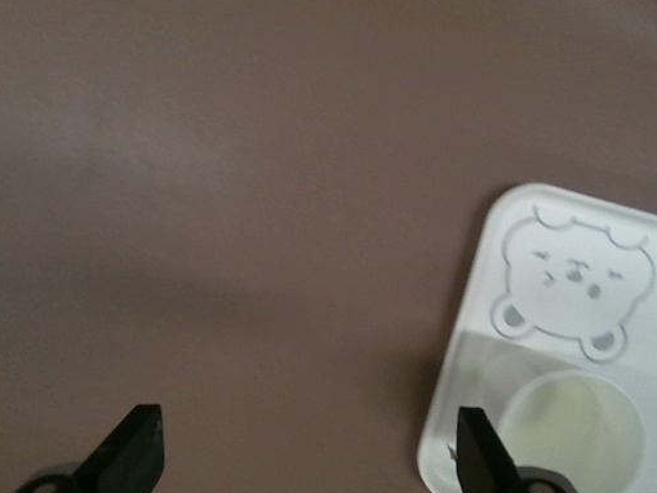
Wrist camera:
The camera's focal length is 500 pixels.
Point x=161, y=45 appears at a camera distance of 0.337 m.
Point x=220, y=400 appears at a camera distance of 0.349 m.
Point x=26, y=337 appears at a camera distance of 0.354 m.
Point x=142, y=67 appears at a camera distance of 0.338 m.
